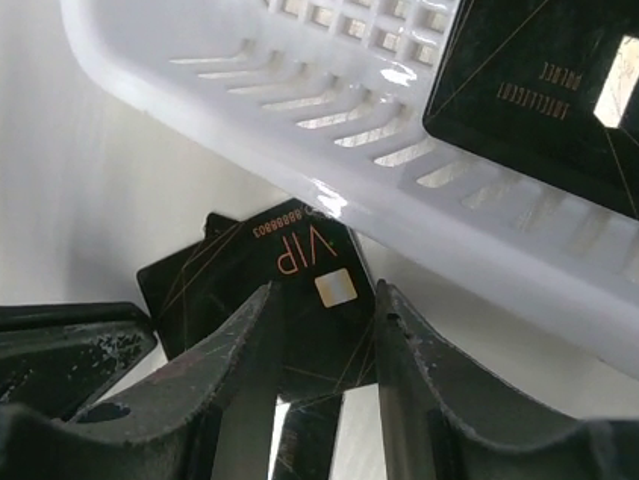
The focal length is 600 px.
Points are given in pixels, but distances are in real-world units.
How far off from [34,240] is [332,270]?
0.133m

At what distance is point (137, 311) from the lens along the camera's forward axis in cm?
19.4

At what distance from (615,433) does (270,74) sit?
130mm

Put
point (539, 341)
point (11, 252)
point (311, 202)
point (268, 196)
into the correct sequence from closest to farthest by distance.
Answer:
point (311, 202) < point (539, 341) < point (268, 196) < point (11, 252)

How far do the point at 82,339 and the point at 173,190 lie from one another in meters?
0.052

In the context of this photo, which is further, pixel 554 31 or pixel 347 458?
pixel 347 458

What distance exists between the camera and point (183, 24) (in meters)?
0.146

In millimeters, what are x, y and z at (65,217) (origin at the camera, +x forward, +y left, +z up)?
(215, 91, 8)

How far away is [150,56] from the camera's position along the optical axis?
5.18 inches

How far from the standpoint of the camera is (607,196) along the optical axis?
0.371ft

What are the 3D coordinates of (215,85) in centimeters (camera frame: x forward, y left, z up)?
(12.8, 2.2, 3.3)

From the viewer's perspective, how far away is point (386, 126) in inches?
5.38

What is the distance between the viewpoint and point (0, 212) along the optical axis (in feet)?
0.776

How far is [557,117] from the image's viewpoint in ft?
0.376

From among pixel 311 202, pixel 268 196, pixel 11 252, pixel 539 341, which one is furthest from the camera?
pixel 11 252

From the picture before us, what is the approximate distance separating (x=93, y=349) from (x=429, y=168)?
0.121 meters

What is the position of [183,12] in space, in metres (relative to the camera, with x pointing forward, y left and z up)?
(0.146, 0.034, 0.056)

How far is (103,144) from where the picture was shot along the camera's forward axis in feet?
0.643

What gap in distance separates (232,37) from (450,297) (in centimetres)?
8.7

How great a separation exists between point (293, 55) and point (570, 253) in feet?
0.285

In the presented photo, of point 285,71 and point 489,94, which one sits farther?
point 285,71

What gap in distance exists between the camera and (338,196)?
10.5cm
